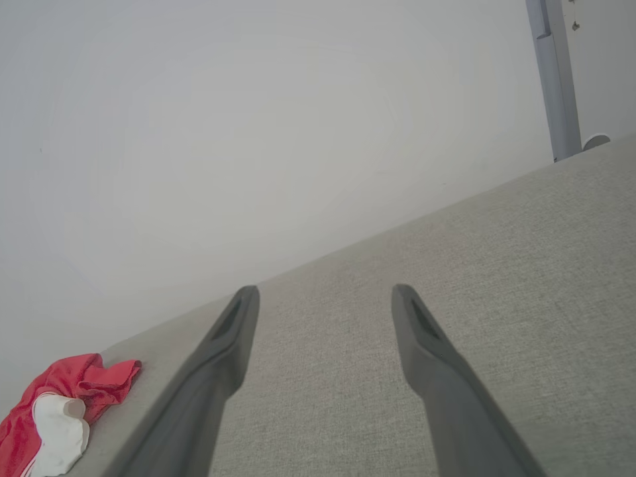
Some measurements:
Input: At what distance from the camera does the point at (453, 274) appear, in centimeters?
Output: The point at (453, 274) sits about 29.6 cm away.
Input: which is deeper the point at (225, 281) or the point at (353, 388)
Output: The point at (225, 281) is farther.
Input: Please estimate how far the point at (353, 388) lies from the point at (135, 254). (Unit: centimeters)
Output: It's about 57.9 cm.
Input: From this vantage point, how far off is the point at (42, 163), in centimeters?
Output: The point at (42, 163) sits about 57.8 cm away.
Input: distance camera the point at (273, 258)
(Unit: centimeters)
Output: It's about 64.5 cm away.
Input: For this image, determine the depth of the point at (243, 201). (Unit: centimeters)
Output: It's about 59.2 cm away.
